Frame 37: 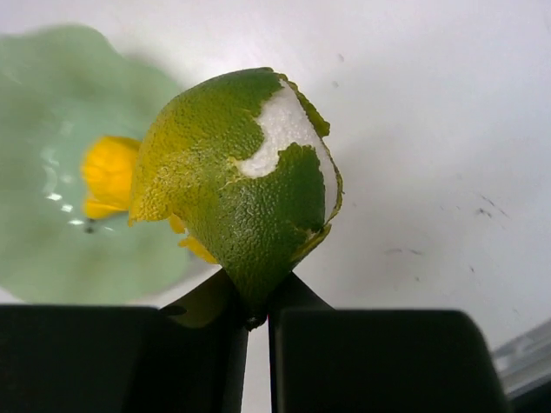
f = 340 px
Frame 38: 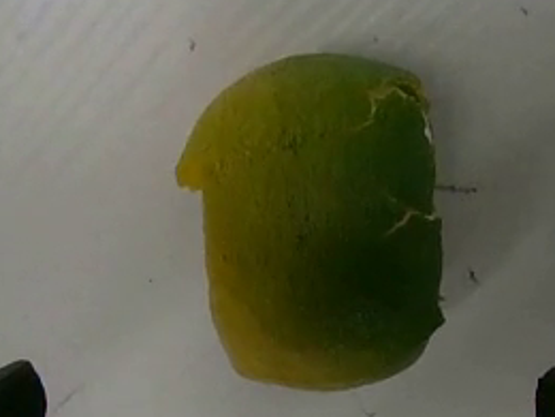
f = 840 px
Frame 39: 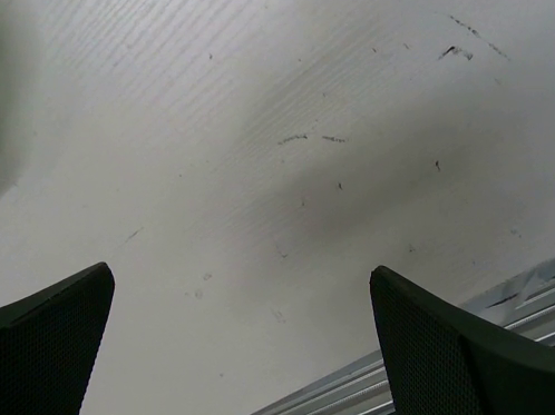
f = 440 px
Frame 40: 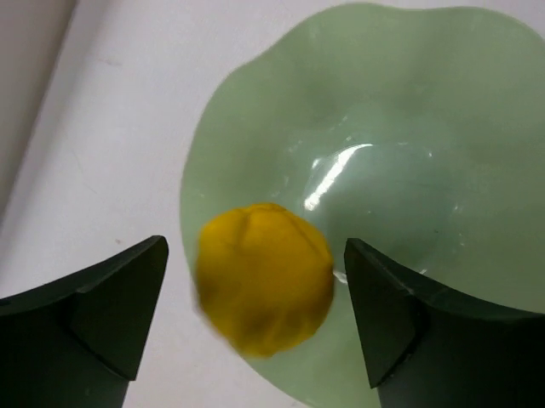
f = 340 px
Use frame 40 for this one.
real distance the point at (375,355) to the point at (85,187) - 34 cm
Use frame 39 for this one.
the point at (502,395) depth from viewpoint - 7 cm
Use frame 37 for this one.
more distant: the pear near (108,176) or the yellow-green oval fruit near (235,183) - The pear
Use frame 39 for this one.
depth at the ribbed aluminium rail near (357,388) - 30 cm
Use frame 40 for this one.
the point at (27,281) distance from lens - 41 cm
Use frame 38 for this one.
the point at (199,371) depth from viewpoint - 24 cm
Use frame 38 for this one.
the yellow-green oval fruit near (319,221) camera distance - 16 cm
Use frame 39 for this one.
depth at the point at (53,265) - 28 cm
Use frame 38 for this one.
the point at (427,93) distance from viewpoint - 21 cm
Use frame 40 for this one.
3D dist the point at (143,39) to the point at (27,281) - 33 cm
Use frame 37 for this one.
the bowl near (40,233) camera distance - 31 cm
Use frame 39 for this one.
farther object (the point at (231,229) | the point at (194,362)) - The point at (194,362)
